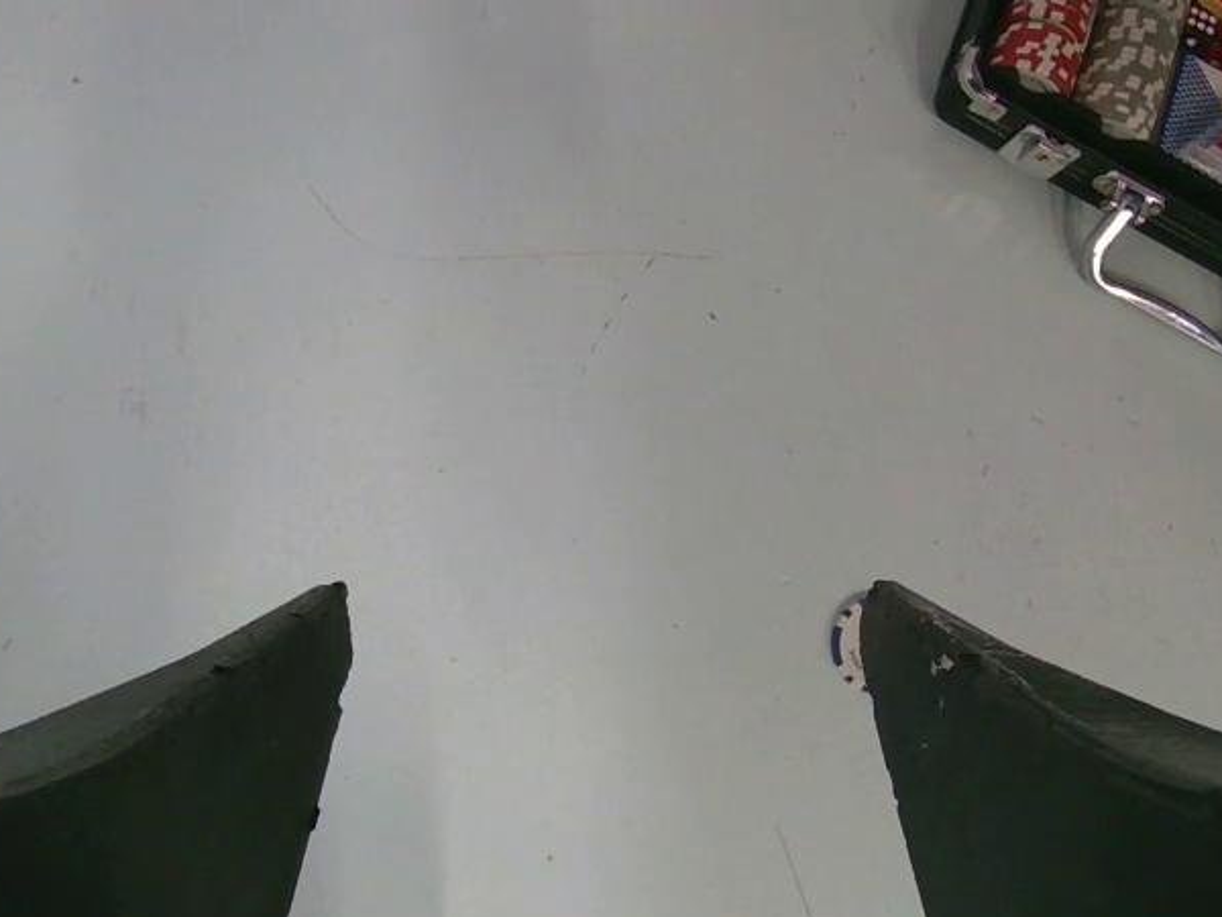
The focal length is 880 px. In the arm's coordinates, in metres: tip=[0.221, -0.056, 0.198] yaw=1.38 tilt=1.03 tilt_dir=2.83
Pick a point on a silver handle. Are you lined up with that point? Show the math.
Silver handle: pixel (1129, 202)
Where the gripper would land if lowered straight down: (503, 611)
Offset right in the picture: about 0.276 m
Offset up in the picture: about 0.183 m
Picture right, in the arm's axes = (cos(yaw), sin(yaw)) = (cos(1.38), sin(1.38)) = (0.190, 0.982)
Picture up, in the arm's axes = (-sin(yaw), cos(yaw)) = (-0.982, 0.190)
Move = offset right * picture right + offset up * picture up = 0.276 * (0.190, 0.982) + 0.183 * (-0.982, 0.190) = (-0.127, 0.306) m
Goal = tip + move = (0.221, -0.056) + (-0.127, 0.306) = (0.094, 0.250) m
Distance to move = sqrt((-0.127)^2 + 0.306^2) = 0.331 m
Lined up (within 0.02 m)? 0.331 >= 0.02, so no
